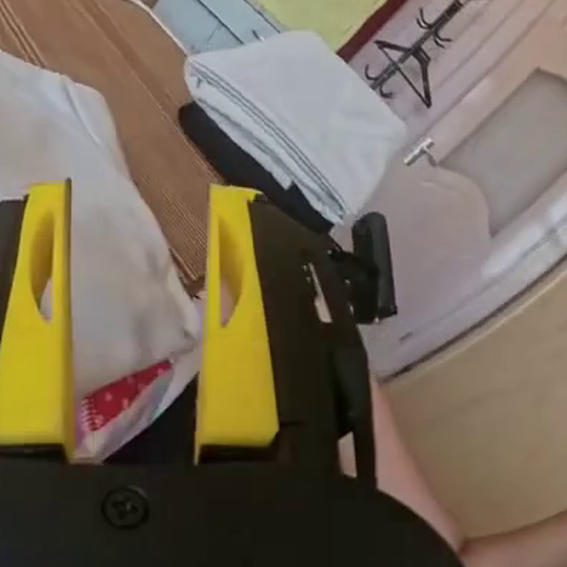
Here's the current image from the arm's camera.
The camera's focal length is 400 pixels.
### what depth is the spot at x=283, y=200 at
Depth: 28.5 inches.

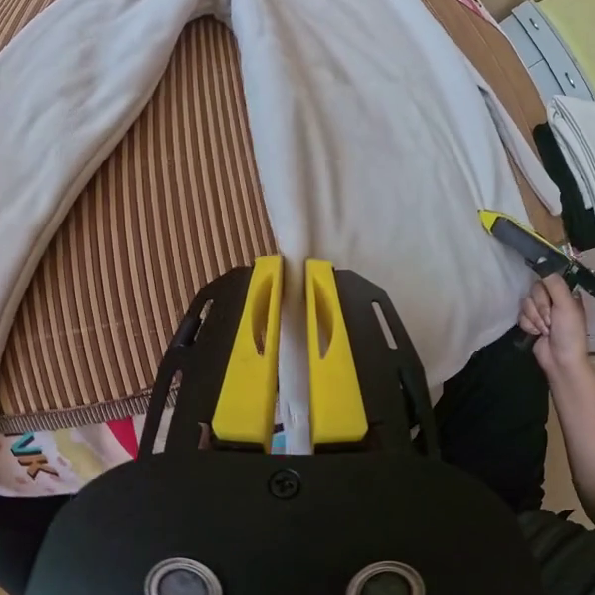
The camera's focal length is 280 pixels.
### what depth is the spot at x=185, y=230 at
Depth: 6.2 inches.

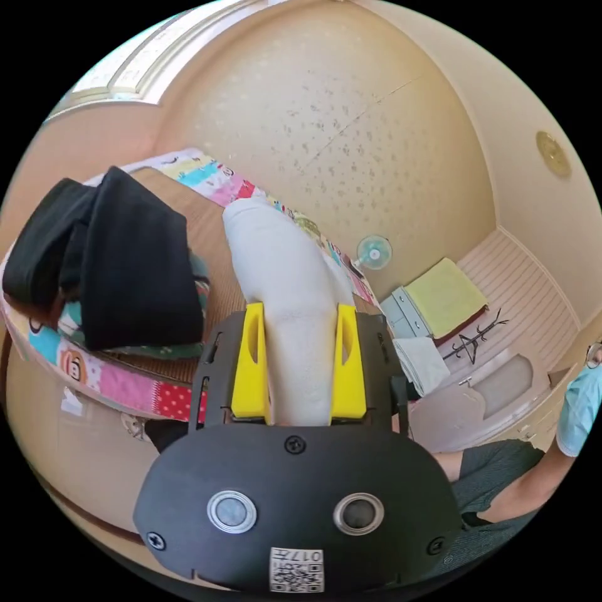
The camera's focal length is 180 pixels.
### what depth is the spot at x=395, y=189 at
Depth: 57.1 inches.

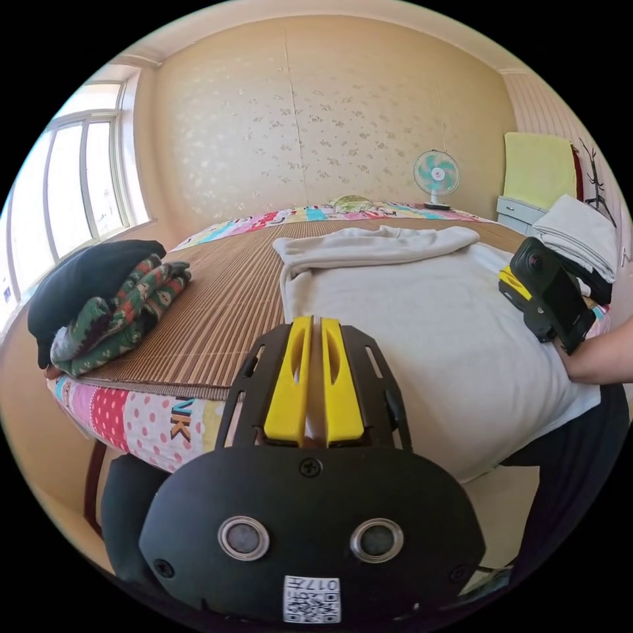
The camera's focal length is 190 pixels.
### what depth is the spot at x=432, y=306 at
Depth: 8.0 inches.

